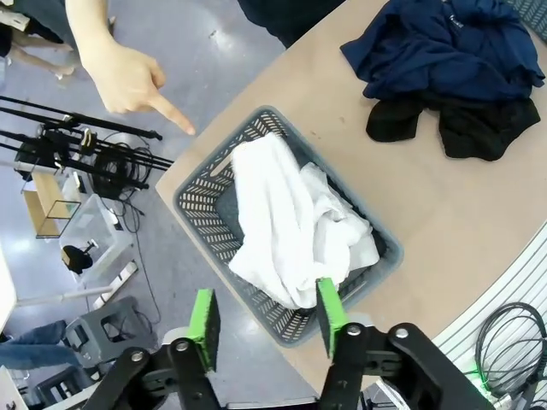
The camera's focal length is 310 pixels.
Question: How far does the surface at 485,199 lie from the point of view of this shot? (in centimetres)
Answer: It's 45.5 centimetres away.

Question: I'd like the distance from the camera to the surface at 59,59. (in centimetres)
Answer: It's 213.1 centimetres away.

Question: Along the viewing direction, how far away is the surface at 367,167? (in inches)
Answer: I'd say 20.5 inches.

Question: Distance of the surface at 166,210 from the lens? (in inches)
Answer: 65.6 inches or so.

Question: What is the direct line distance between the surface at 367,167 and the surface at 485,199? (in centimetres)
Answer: Just about 22.8 centimetres.

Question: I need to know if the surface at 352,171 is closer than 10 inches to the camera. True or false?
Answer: False.

